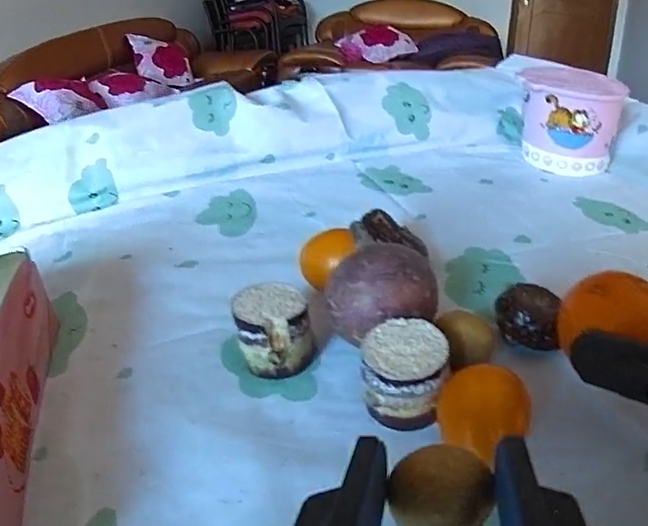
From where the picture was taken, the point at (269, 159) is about 16.5 in away.
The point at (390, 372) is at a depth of 6.8 in.
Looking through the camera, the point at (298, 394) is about 8.0 in away.
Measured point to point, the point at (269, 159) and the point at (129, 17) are 134.7 in apart.
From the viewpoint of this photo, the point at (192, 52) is 128.1 in away.
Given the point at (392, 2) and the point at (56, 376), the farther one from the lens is the point at (392, 2).
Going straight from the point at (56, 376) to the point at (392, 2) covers 153.2 in.
